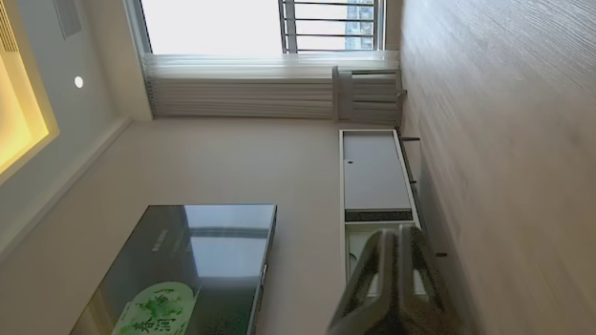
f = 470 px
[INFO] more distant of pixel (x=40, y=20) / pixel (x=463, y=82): Pixel (x=40, y=20).
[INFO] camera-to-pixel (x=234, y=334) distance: 6.6 feet.
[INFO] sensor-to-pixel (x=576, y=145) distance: 3.0 feet.
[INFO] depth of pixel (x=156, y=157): 12.0 feet.
